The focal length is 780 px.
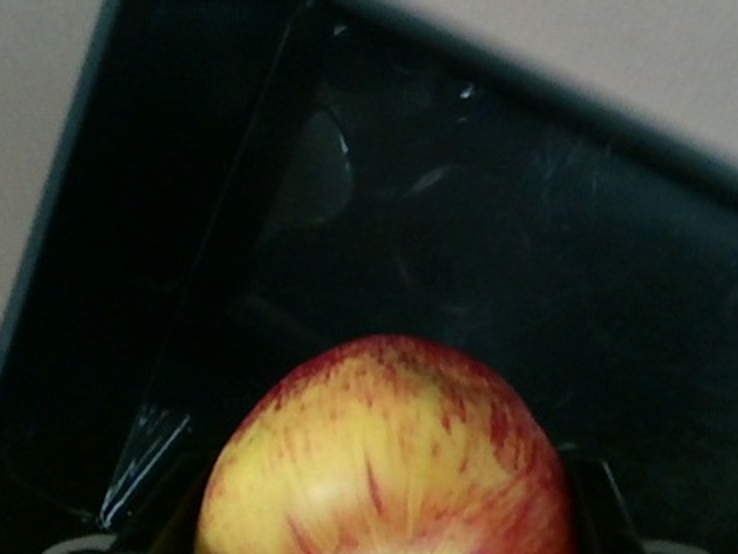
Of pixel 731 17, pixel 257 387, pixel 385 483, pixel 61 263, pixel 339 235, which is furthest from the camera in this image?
pixel 257 387

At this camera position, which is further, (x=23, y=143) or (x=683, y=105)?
(x=23, y=143)

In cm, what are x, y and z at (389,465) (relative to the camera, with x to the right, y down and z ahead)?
(0.3, 3.0, 12.6)

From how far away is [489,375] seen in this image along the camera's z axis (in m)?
0.148

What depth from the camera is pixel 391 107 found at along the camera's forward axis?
251mm

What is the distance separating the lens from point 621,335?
258 mm

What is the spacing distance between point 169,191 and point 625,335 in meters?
0.154

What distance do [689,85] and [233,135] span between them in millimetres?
148

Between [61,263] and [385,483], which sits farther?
[61,263]

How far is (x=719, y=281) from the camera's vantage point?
24.7cm

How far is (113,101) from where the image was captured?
6.73 inches

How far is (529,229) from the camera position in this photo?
0.254 metres

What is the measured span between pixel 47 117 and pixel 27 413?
115mm

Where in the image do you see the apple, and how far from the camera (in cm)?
[383, 529], 12.5 cm

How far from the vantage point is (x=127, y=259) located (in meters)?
0.223

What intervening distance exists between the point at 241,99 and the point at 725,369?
0.185 meters

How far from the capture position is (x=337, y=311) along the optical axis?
0.275m

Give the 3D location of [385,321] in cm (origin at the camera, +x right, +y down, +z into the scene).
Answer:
(0.6, 1.5, 27.3)
